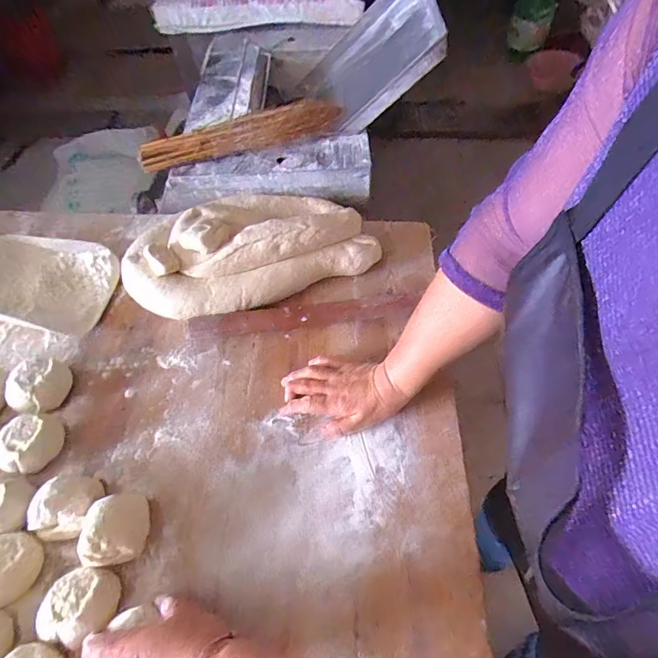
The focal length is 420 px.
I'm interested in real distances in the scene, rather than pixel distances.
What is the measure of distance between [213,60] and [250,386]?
77.1 cm

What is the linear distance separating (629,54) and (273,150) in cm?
57.3

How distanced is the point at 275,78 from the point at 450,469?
86.8 cm

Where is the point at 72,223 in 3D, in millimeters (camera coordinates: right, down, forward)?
(-432, -177, 698)

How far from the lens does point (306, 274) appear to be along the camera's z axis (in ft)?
2.111

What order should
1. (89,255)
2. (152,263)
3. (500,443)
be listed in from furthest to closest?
(500,443), (89,255), (152,263)

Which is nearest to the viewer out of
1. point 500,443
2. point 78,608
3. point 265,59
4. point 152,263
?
point 78,608

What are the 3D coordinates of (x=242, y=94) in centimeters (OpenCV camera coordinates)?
(-17.5, -47.5, 84.1)

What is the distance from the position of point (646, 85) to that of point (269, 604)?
0.513 m

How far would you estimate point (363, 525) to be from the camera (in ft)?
1.556

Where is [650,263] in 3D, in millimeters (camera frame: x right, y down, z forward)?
(154, -31, 199)

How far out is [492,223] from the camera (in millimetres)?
388

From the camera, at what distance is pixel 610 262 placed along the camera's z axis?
0.715 ft

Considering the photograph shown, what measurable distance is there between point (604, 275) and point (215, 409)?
46.4 cm

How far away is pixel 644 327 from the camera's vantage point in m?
0.197

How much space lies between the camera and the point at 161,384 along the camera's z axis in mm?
567

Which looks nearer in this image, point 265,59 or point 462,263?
point 462,263

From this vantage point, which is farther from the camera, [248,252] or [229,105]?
[229,105]

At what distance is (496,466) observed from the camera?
122.5 cm

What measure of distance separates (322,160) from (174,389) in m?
0.446

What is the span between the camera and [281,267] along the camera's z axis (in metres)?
0.623

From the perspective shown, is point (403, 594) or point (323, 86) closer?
point (403, 594)

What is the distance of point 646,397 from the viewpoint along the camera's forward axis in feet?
0.620
